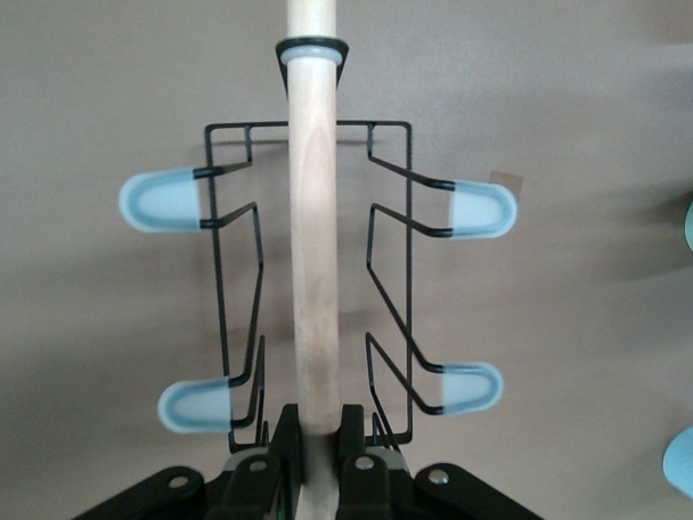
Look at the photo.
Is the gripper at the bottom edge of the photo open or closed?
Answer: Closed around the pole
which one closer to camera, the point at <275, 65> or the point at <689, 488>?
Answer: the point at <275, 65>
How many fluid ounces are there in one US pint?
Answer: There are 16 US fluid ounces in one US pint.
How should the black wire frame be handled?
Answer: It should be held gently but securely, taking care not to bend its thin wires.
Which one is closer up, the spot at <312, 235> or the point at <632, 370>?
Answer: the spot at <312, 235>
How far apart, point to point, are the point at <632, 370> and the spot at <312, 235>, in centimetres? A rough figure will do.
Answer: 43cm
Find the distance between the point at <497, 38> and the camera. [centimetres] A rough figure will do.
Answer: 34cm
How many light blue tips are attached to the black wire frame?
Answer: Four tips
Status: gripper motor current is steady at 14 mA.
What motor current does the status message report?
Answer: 14 mA
